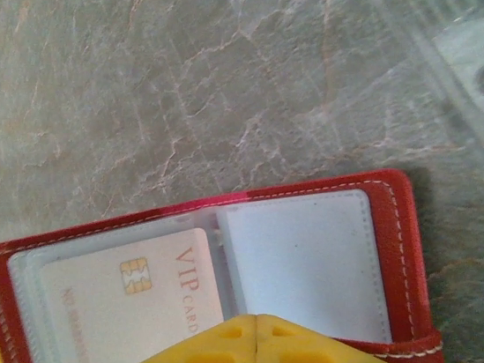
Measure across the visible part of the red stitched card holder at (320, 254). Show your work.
True size: about 12.0 cm
Opposite edges: (1, 355), (426, 290)
Size in pixels = sqrt((426 - 1)^2 + (355 - 290)^2) = 430 px
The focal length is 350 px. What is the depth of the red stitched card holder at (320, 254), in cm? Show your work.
Distance from the camera = focal length * true size / size in pixels = 350 * 12.0 / 430 = 9.8 cm
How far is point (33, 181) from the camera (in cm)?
29.8
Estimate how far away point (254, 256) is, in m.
0.116
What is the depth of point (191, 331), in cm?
12.1
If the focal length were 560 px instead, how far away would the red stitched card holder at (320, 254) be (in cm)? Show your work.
Distance from the camera = focal length * true size / size in pixels = 560 * 12.0 / 430 = 15.6 cm
